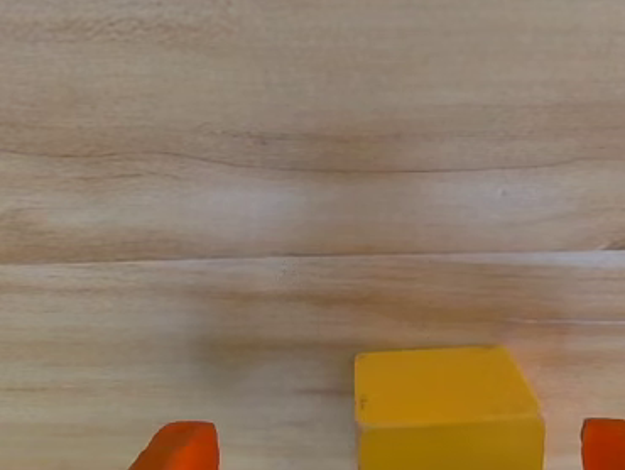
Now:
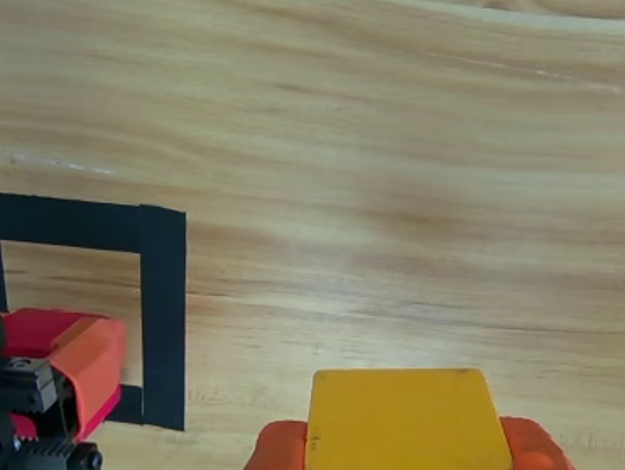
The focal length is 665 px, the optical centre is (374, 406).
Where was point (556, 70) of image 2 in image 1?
out of view
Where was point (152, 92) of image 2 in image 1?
[111, 423]
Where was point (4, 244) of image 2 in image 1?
out of view
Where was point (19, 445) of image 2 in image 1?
out of view
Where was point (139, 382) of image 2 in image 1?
out of view
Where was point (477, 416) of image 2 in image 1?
moved
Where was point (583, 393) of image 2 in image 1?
out of view
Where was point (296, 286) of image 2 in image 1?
out of view
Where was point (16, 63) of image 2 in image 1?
out of view
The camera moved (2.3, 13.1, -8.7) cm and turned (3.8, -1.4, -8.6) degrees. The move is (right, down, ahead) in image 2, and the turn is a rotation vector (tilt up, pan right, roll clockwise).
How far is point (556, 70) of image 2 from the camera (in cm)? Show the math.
Match in image 1: out of view, so can't triangulate
Estimated depth ≈ 25.1 cm
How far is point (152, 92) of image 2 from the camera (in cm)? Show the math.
Match in image 1: (111, 423)
Lens distortion: small
Without the rotation = (111, 423) rotated by (-3.8, 1.4, 8.6) degrees = (126, 429)
Disparity in y = 429 − 92 = 337 px
Pixels from centre = 429 − 406 = 23 px
Depth = (focal length × move down − pixels from centre × move ahead) ÷ disparity = (665 × 13.1 − 23 × (-8.7)) ÷ 337 = (8711.5 − (-200.1)) ÷ 337 = 8911.6 ÷ 337 = 26.4 cm
